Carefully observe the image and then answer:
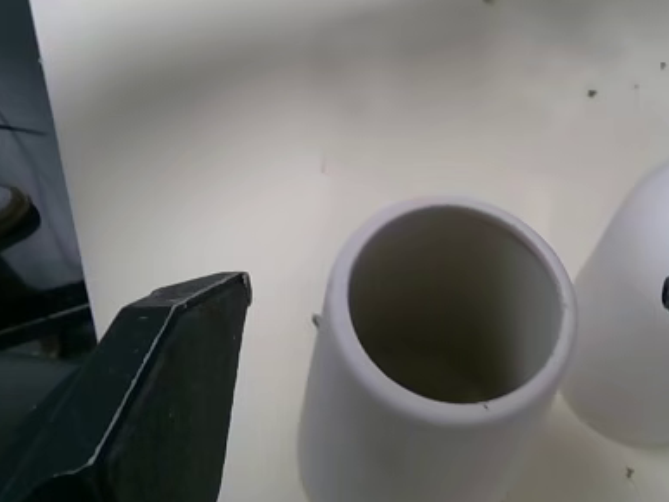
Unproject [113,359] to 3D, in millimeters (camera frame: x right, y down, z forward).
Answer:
(-22, 11, 71)

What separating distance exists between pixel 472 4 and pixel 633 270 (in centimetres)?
24.8

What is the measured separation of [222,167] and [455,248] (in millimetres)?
183

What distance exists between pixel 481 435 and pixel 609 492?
0.14 meters

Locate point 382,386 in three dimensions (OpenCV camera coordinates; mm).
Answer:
(11, 30, 150)

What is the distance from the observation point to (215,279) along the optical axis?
3.78 inches

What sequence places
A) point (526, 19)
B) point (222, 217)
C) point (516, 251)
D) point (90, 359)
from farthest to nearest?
point (526, 19)
point (222, 217)
point (516, 251)
point (90, 359)

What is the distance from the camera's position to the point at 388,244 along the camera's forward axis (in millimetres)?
176

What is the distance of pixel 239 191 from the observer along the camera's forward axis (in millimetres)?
333

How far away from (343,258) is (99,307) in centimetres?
17.2

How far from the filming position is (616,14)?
1.315ft

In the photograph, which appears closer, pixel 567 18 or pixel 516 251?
pixel 516 251

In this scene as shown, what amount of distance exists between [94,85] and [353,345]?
0.880 feet

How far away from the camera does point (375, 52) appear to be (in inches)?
14.97

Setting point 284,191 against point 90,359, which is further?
point 284,191

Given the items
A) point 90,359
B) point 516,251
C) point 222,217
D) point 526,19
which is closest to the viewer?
point 90,359

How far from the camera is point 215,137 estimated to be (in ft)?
1.14

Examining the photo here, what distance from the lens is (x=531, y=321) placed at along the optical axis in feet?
0.57

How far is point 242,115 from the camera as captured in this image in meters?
0.35

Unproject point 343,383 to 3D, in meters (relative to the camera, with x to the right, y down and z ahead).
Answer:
(0.002, 0.031, 0.163)

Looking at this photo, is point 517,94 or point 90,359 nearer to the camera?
point 90,359

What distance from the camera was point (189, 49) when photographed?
377mm

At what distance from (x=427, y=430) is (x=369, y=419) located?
0.052 ft
